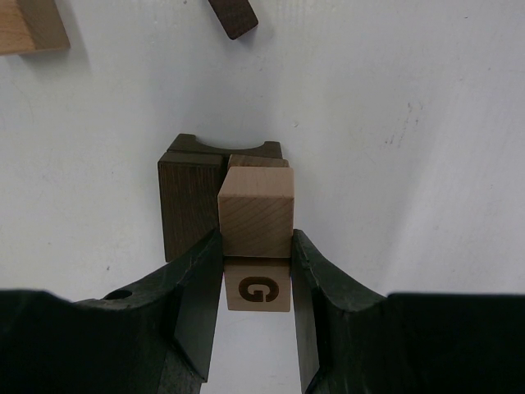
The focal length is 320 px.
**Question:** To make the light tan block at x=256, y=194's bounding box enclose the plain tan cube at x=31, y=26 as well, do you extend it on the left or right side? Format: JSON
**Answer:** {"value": "left"}

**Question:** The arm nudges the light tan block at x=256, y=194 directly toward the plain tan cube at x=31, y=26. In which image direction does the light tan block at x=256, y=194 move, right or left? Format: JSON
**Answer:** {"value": "left"}

